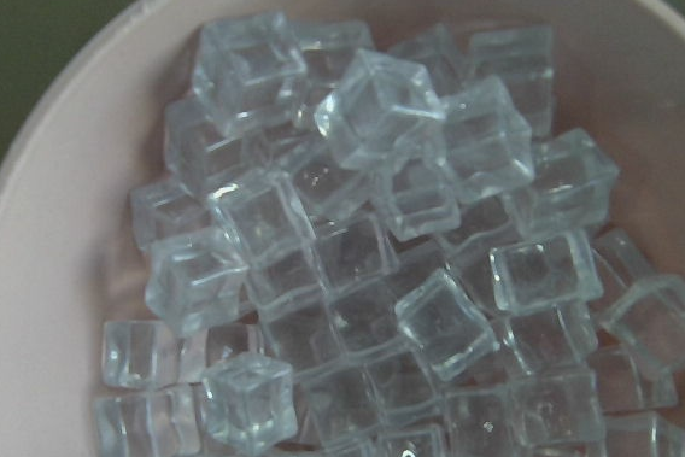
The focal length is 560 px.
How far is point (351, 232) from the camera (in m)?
0.17
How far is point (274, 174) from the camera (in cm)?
16.2
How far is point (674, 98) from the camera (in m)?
0.14
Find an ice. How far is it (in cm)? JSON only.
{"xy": [376, 117], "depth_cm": 14.9}
